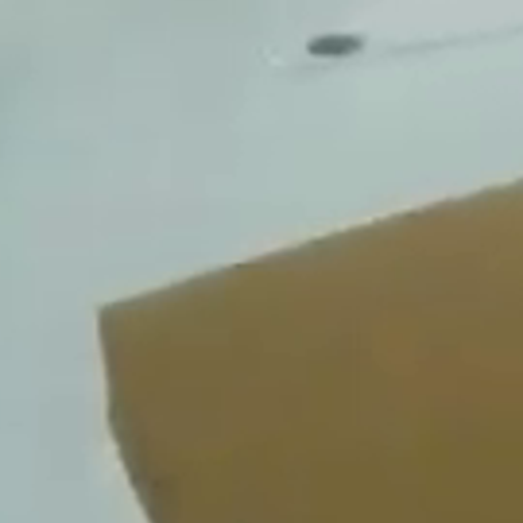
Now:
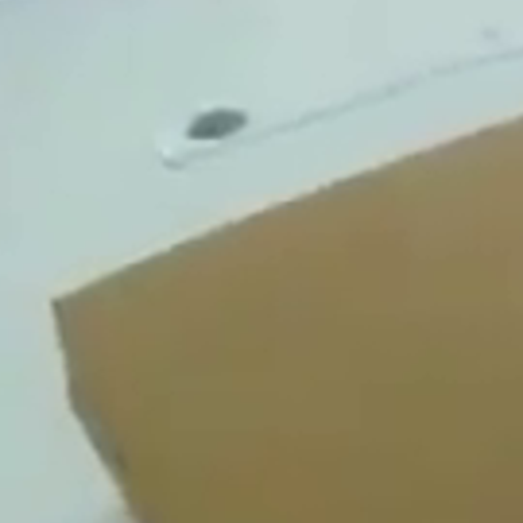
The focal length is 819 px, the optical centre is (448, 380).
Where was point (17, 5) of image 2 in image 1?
out of view
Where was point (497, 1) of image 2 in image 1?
out of view
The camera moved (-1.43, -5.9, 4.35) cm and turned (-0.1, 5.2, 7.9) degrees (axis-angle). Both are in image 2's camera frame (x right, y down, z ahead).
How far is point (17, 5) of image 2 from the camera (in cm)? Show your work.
In image 1: out of view, so can't triangulate
Estimated depth ≈ 75.5 cm
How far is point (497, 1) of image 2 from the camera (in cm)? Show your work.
In image 1: out of view, so can't triangulate
Estimated depth ≈ 64.6 cm
